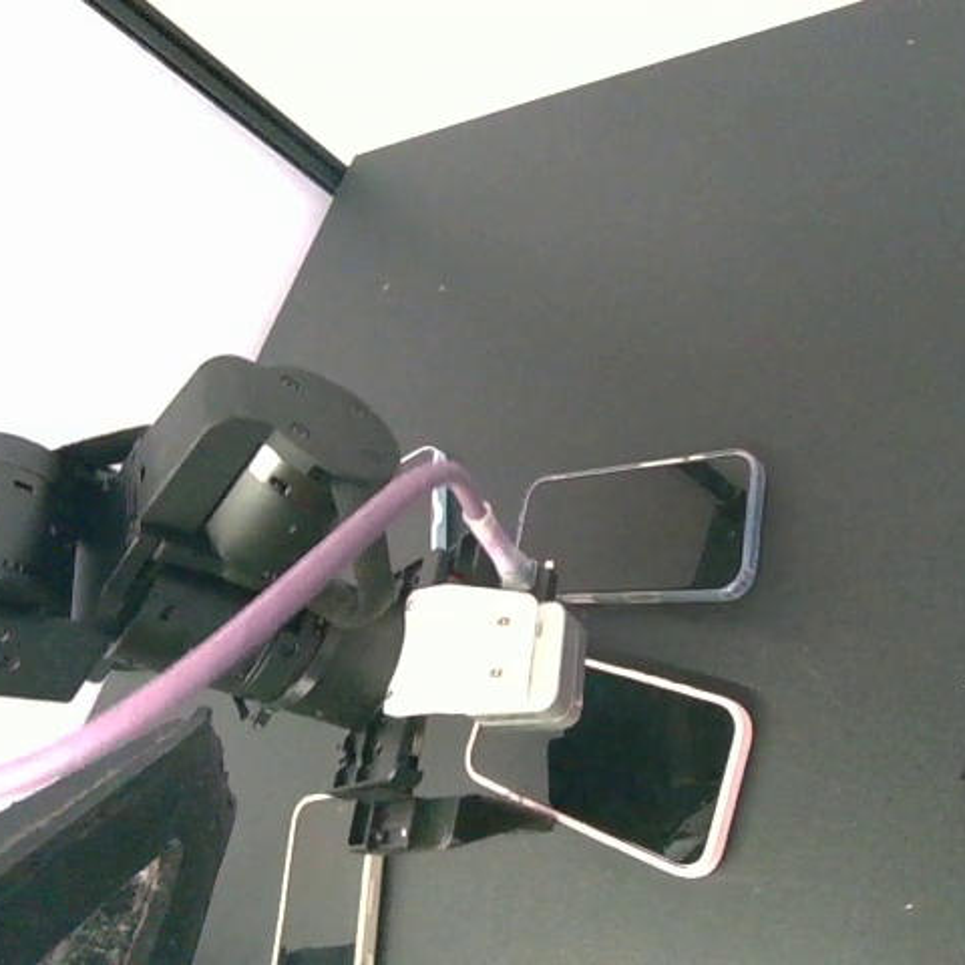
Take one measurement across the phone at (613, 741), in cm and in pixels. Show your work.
Physical size ≈ 7.9 cm
Edge pixels: (583, 833), (637, 671)
Size in the image = √((637 - 583)² + (833 - 671)²) = 171 px
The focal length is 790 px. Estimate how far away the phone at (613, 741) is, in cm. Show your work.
Depth = focal length · physical size / size in the image = 790 · 7.9 / 171 = 36.5 cm
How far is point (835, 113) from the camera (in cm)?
45.0
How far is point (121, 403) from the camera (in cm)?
76.1
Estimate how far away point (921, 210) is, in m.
0.389
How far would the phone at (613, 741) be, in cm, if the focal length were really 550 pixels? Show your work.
Depth = focal length · physical size / size in the image = 550 · 7.9 / 171 = 25.4 cm
